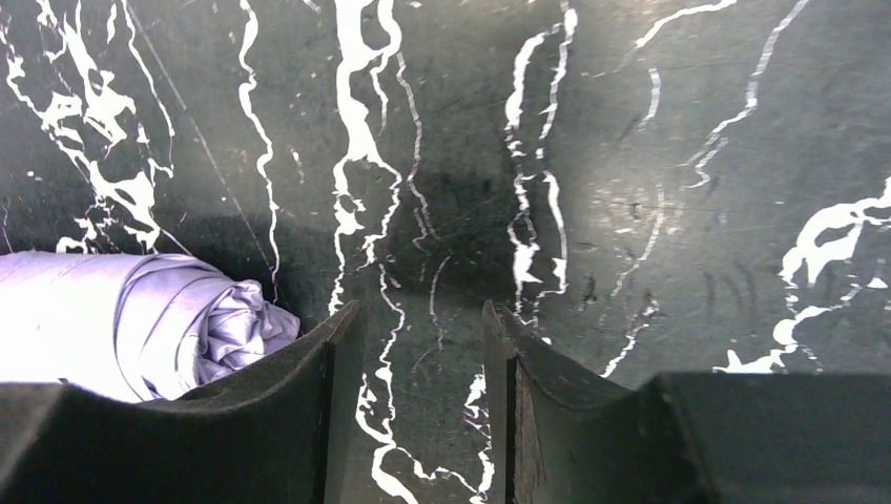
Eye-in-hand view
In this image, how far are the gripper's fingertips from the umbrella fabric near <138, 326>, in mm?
95 mm.
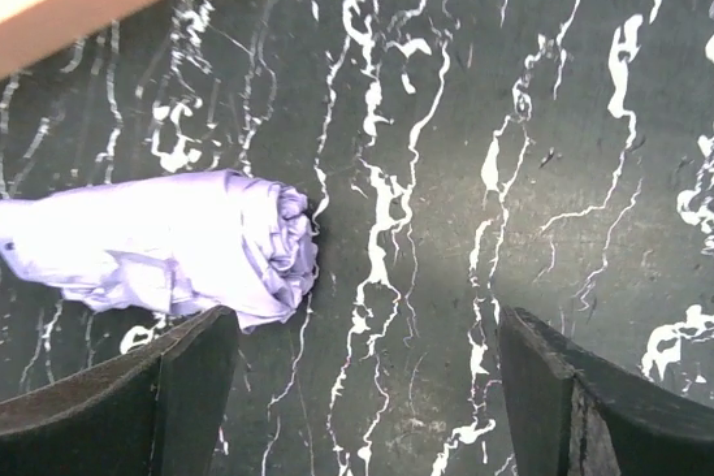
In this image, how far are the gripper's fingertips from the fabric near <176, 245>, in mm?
148 mm.
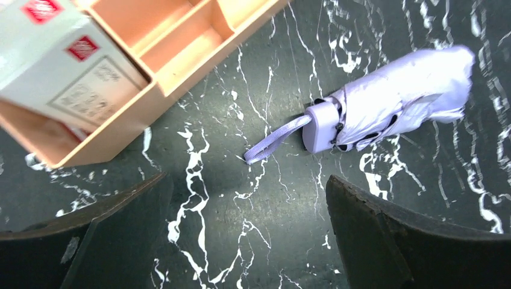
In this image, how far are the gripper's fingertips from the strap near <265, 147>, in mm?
102 mm.
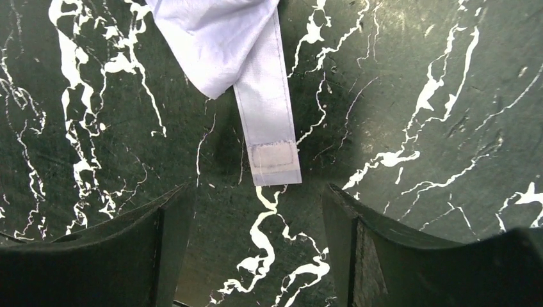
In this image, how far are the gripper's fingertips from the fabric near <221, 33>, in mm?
81 mm.
